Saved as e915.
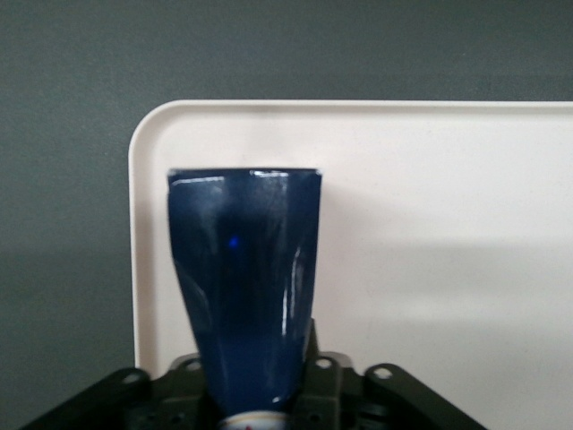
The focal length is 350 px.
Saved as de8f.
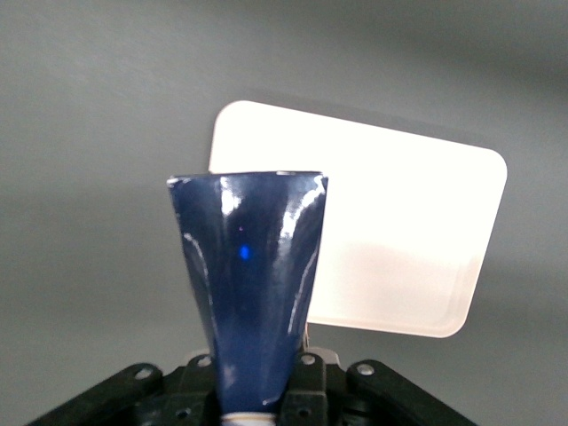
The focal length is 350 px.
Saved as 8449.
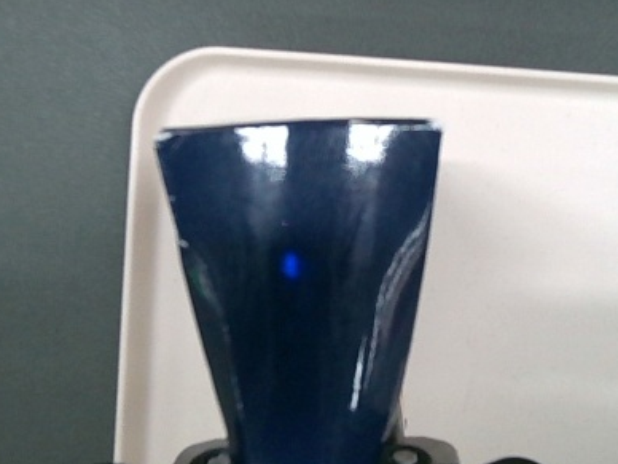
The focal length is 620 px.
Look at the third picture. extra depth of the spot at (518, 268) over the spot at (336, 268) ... 5.1 inches
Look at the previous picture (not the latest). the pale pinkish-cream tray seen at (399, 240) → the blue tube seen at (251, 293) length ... 13.6 inches
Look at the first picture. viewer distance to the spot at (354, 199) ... 8.4 inches
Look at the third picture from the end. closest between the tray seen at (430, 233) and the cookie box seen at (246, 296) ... the cookie box
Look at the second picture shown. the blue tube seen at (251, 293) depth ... 3.8 inches
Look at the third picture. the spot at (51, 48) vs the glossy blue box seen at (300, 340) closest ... the glossy blue box seen at (300, 340)
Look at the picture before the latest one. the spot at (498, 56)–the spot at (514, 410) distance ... 17.7 inches
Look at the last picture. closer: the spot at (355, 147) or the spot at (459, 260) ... the spot at (355, 147)
